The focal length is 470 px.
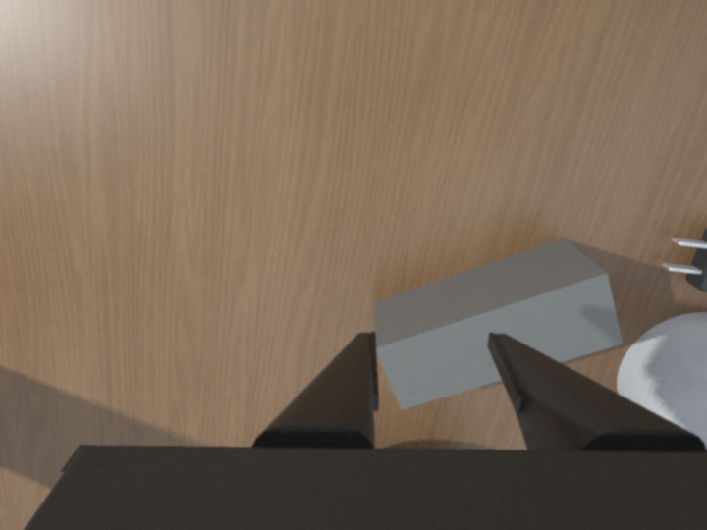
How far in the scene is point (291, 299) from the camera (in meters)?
0.244

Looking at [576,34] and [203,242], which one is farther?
[203,242]

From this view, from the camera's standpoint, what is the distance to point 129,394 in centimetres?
26.9

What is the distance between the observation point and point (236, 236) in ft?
0.760

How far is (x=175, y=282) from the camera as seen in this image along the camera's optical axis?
0.242 meters

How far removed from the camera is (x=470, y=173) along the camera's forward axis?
217 mm

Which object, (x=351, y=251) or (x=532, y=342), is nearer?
(x=532, y=342)

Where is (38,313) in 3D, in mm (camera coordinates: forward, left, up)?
(251, 169, -26)

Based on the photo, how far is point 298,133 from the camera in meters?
0.213

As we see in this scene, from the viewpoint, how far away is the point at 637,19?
0.631 feet

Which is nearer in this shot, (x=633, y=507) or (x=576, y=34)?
(x=633, y=507)

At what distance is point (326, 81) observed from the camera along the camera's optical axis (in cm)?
20.5

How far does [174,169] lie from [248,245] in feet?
0.163

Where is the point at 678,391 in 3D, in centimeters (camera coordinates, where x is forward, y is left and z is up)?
(21.1, -14.7, -5.7)

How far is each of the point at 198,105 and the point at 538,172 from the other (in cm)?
15.8

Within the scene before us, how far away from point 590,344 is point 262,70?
18.3 cm

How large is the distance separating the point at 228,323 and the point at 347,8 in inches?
6.38
